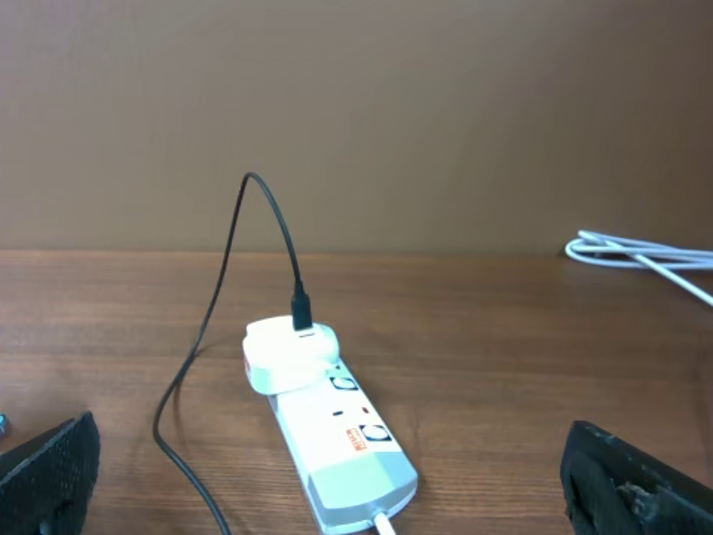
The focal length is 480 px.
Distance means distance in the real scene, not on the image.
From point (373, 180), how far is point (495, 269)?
0.617 ft

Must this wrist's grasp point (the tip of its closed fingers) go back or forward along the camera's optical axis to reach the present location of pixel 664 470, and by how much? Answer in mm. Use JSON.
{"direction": "back", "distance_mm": 21}

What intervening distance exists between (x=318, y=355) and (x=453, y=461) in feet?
0.384

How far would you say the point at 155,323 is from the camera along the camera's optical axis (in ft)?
1.549

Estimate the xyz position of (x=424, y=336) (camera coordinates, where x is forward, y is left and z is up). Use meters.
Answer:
(0.468, -0.064, -0.066)

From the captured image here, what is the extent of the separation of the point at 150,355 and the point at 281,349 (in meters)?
0.157

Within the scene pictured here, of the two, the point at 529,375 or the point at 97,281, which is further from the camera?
the point at 97,281

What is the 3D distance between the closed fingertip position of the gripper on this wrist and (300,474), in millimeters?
227

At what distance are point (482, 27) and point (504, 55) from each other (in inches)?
1.61

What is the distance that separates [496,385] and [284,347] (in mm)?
184

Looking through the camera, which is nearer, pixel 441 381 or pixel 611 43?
pixel 441 381

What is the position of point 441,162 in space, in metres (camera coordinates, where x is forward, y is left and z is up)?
(0.602, -0.105, 0.129)

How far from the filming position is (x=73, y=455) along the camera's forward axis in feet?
0.272

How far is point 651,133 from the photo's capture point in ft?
1.956

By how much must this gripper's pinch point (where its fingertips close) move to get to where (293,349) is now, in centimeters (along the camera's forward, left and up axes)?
(24.8, 4.0, -2.4)

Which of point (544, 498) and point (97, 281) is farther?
point (97, 281)

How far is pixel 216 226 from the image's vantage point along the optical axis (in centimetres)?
62.7

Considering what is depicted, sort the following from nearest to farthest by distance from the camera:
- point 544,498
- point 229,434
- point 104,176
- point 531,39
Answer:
point 544,498, point 229,434, point 531,39, point 104,176

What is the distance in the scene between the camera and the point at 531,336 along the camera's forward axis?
475 millimetres

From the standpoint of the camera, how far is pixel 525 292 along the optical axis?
0.558m

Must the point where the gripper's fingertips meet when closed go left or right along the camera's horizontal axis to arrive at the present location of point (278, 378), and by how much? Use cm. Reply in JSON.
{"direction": "left", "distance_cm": 5.0}

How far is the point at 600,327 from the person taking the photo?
0.493 m

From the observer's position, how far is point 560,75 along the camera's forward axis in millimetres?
562

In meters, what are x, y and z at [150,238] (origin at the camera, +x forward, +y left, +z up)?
(0.631, 0.276, 0.039)

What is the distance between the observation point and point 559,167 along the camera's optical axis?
24.02 inches

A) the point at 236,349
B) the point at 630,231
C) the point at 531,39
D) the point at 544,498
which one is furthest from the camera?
the point at 630,231

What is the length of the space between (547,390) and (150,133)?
1.679 feet
